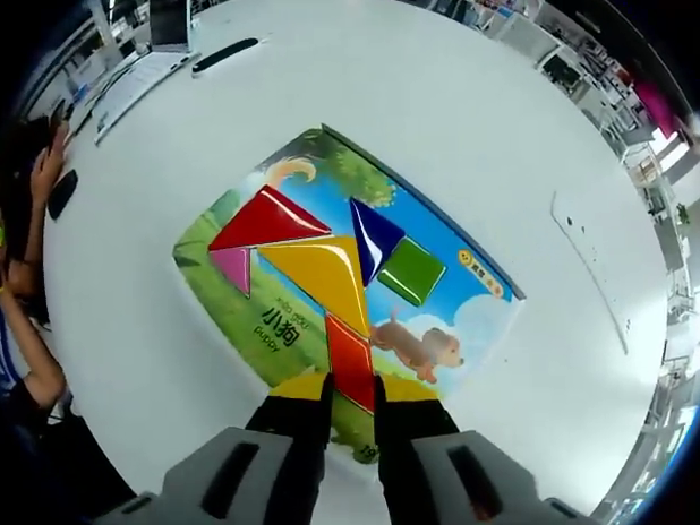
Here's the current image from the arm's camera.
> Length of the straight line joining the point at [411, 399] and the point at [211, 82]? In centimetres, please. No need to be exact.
40
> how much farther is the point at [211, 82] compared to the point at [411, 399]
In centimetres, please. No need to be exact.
13
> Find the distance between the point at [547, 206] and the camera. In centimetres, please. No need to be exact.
19
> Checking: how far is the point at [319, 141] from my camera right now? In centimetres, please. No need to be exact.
16
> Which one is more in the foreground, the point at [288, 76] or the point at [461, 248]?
point at [461, 248]
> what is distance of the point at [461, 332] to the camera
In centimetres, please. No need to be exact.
12
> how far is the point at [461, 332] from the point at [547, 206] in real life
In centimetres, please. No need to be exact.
19
